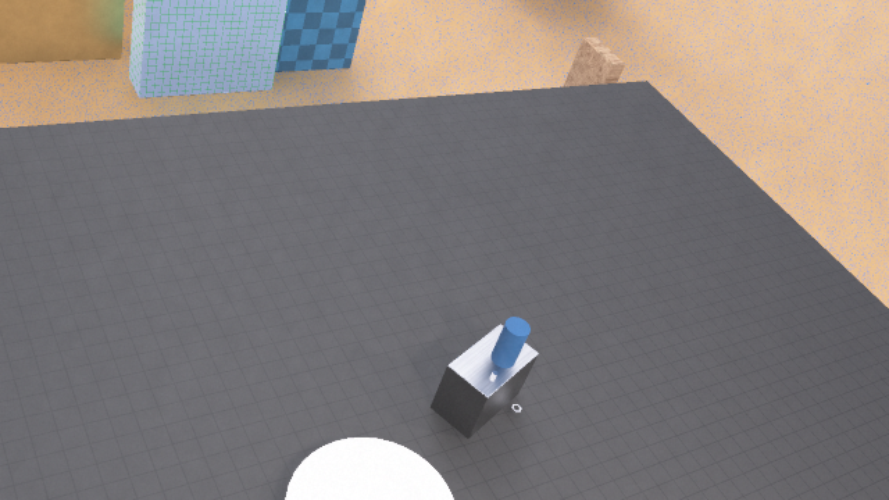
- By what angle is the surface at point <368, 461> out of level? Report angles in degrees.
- 24 degrees
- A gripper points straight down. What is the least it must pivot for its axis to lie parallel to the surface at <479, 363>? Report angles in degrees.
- 90 degrees
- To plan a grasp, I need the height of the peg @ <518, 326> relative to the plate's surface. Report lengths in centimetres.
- 4.5 centimetres
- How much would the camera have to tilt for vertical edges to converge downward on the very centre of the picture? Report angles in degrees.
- 51 degrees
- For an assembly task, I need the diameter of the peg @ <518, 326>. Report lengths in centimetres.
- 2.4 centimetres
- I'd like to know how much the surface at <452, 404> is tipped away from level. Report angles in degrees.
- 90 degrees
